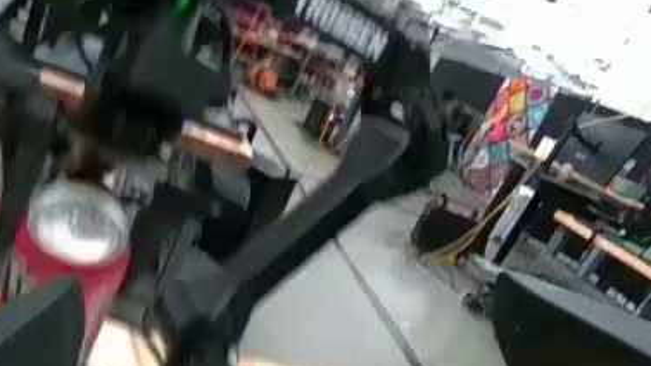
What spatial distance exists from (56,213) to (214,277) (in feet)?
0.76

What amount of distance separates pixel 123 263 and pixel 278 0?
0.695 ft

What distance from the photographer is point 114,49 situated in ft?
1.00

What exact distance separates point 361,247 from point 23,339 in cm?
402.0

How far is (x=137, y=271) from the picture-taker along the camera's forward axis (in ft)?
1.08

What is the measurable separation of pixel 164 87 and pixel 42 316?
0.23m

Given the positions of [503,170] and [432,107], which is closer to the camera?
[432,107]

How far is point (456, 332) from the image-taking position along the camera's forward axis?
346.7cm

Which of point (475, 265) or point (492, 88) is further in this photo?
point (492, 88)

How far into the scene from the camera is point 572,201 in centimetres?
368.7

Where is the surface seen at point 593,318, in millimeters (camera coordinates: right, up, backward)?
(41, -21, -94)

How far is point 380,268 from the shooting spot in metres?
3.93

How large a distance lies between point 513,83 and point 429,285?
164.9 centimetres

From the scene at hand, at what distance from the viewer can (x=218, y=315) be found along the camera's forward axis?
478mm

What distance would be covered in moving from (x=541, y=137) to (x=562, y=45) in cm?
67.7

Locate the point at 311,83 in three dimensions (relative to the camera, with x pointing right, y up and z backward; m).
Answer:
(-0.140, 0.849, -4.923)

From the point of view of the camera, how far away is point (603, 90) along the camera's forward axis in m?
4.09

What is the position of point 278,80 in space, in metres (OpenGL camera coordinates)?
(-0.425, 0.891, -4.945)

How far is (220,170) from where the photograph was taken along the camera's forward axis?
0.37 metres

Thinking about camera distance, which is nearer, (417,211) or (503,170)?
(503,170)

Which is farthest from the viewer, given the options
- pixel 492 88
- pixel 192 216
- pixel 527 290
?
pixel 492 88

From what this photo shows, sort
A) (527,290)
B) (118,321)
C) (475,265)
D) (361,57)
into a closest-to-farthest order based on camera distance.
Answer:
(527,290) → (361,57) → (118,321) → (475,265)

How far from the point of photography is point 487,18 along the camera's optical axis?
14.885 feet
